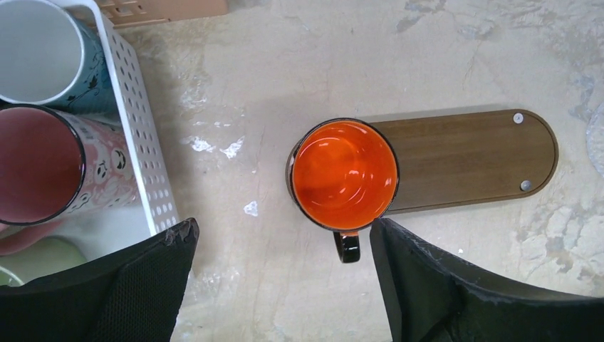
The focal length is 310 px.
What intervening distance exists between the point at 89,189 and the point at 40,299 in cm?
19.8

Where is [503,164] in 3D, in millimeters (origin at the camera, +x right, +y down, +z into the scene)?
(221, -10, 340)

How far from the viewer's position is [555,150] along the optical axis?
343 mm

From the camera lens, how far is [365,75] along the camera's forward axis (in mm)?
353

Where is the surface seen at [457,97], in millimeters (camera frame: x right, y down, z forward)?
(180, -90, 362)

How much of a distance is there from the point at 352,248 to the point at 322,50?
0.22 meters

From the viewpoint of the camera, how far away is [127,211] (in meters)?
0.33

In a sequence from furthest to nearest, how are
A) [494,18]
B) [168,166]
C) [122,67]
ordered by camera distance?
[494,18] → [168,166] → [122,67]

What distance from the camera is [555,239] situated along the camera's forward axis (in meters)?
0.38

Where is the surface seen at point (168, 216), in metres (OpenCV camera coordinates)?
(-0.138, 0.042, 0.304)

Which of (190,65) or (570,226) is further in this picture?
(570,226)

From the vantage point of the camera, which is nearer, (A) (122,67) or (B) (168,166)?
(A) (122,67)

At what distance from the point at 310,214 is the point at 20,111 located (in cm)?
22.1

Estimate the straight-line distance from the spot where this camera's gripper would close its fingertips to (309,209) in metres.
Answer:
0.10

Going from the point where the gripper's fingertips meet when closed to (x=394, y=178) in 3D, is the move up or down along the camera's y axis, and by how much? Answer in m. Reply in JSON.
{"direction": "up", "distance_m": 0.021}

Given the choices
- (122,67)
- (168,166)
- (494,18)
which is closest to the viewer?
(122,67)

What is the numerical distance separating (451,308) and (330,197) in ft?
0.79

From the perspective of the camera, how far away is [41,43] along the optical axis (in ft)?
0.79

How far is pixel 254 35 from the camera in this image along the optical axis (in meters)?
0.34

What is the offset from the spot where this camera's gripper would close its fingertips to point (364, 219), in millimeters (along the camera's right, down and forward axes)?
(55, 12, 105)

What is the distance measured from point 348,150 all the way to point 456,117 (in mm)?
129

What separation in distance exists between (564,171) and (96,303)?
477 millimetres

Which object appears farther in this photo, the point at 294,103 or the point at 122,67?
the point at 294,103

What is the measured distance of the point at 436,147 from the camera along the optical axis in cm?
33.4

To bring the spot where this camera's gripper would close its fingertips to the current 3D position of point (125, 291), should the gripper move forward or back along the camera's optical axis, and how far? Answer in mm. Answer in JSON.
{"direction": "back", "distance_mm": 59}

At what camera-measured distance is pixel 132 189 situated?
29.4cm

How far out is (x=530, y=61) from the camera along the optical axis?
1.206 ft
